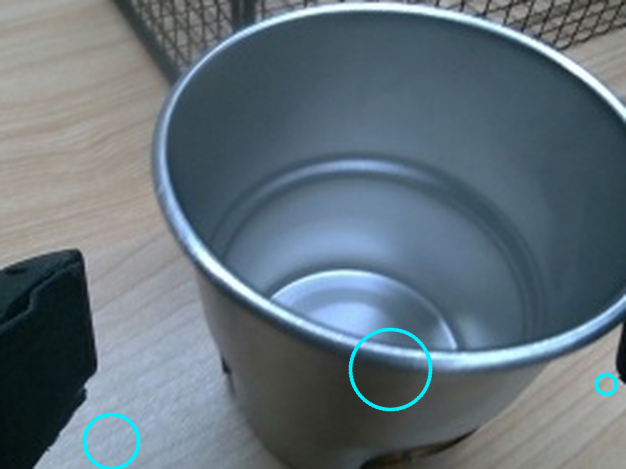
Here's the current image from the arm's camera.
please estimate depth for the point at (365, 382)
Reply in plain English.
0.067 meters from the camera.

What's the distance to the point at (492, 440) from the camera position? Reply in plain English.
Its depth is about 0.142 meters.

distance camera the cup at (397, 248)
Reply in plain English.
It's roughly 0.146 meters from the lens.

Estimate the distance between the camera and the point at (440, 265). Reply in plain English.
The camera is 0.142 meters from the point at (440, 265).

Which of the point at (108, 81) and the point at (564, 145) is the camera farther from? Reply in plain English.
The point at (108, 81), by depth.

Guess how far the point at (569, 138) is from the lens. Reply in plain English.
0.103 meters.

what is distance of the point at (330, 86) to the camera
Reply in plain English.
I'd say 0.118 meters.

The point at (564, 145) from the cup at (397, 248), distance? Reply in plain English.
That's roughly 0.053 meters.

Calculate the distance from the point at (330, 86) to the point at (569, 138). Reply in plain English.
0.049 meters

